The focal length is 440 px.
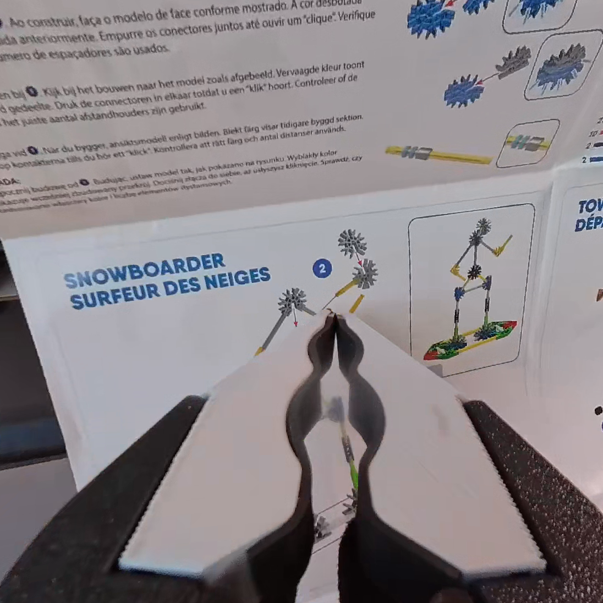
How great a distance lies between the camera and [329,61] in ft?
0.40

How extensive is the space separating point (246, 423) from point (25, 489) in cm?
15.3

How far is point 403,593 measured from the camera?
6.6 cm

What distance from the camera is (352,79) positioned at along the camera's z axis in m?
0.13

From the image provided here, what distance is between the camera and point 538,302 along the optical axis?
0.18 m

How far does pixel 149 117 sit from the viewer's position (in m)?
0.12

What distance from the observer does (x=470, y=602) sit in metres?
0.05

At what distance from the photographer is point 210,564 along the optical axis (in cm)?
6.1

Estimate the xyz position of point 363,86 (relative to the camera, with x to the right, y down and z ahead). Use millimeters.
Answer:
(18, -56, 128)

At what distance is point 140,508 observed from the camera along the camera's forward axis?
71mm

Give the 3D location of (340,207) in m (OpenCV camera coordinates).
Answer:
(0.015, -0.030, 0.155)

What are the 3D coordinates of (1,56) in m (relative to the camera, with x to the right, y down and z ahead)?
(-0.063, -0.050, 0.110)

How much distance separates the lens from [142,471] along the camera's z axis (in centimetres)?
7.8
